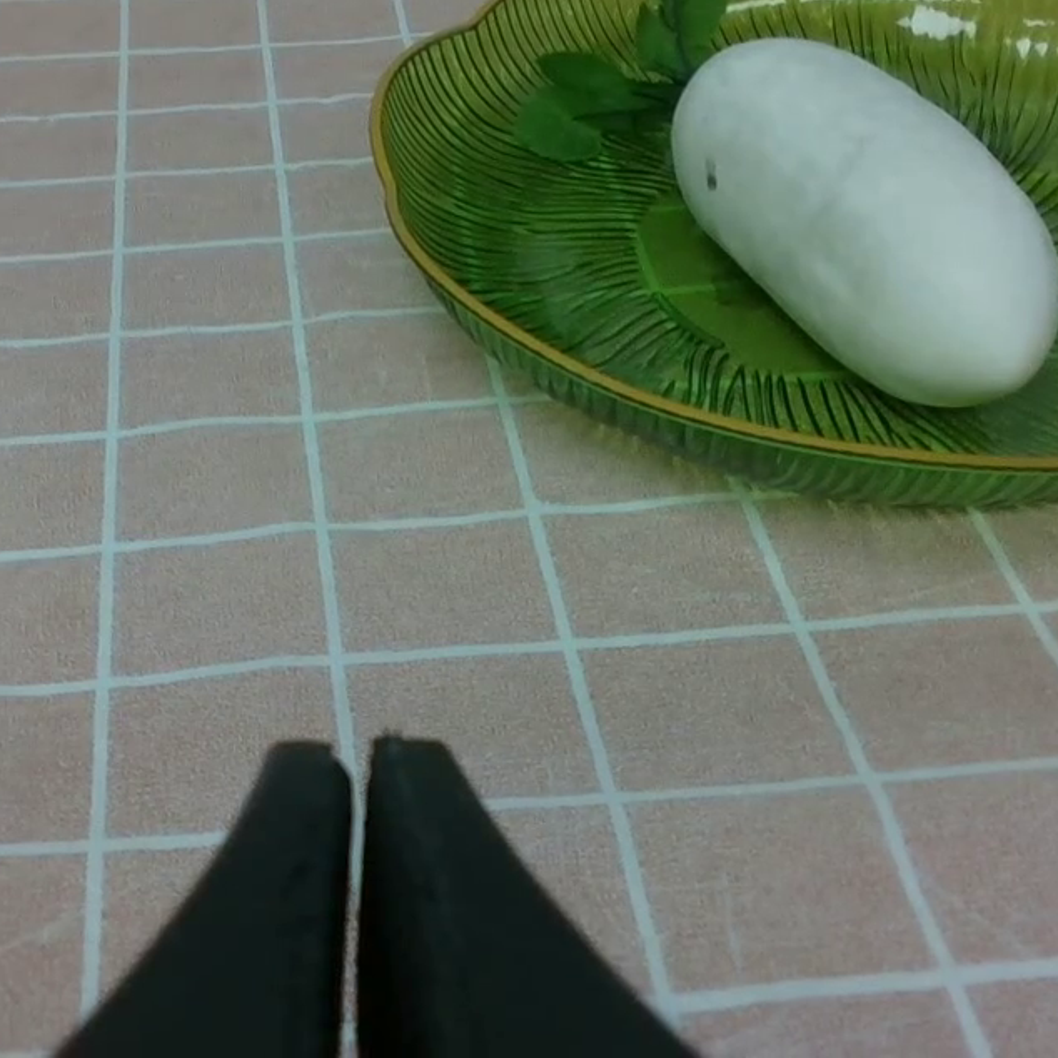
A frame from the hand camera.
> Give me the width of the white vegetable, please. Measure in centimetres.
I'd estimate 5.9 cm.
